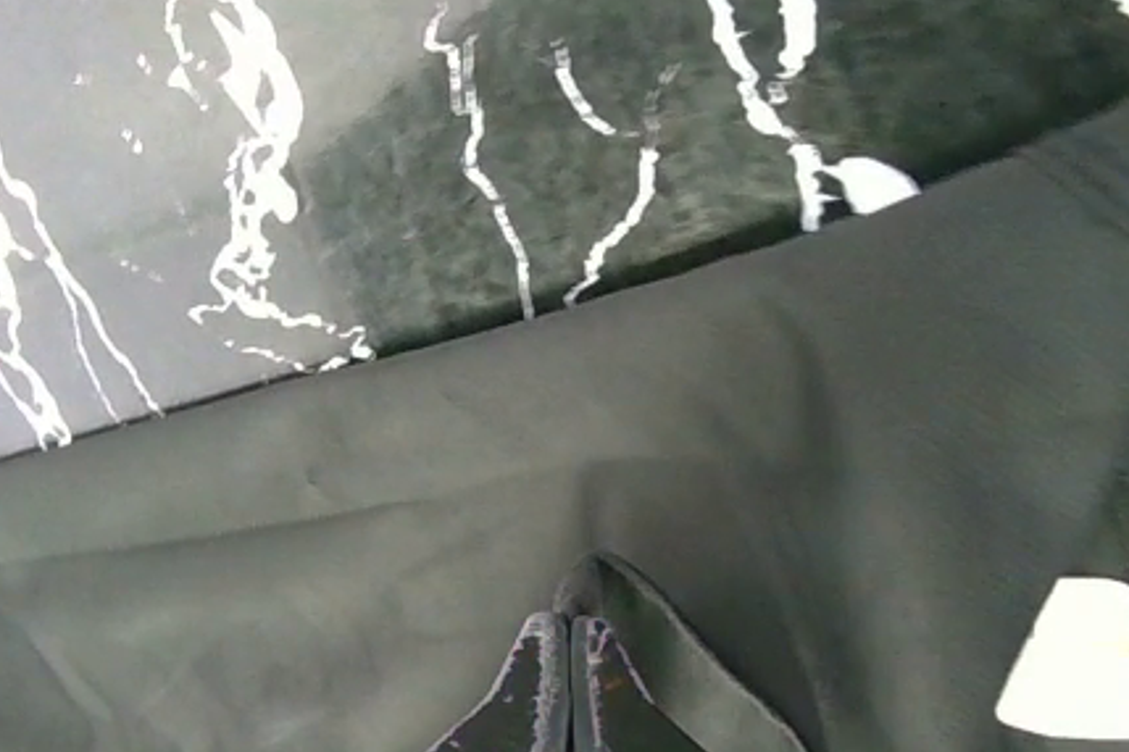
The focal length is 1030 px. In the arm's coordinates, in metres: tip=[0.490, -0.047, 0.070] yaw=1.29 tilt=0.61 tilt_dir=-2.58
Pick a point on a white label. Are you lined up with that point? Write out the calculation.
White label: pixel (1077, 684)
Where the gripper would land, going straight down: (708, 484)
Gap right in the picture: about 0.069 m
Gap up in the picture: about -0.025 m
Picture right, in the arm's axes = (cos(yaw), sin(yaw)) = (cos(1.29), sin(1.29)) = (0.277, 0.961)
Picture up, in the arm's axes = (-sin(yaw), cos(yaw)) = (-0.961, 0.277)
Move = gap right * picture right + gap up * picture up = 0.069 * (0.277, 0.961) + (-0.025) * (-0.961, 0.277) = (0.043, 0.059) m
New position = tip + move = (0.490, -0.047) + (0.043, 0.059) = (0.533, 0.012) m
Length of the move = sqrt(0.043^2 + 0.059^2) = 0.073 m
Lined up (within 0.02 m)? 0.073 >= 0.02, so no
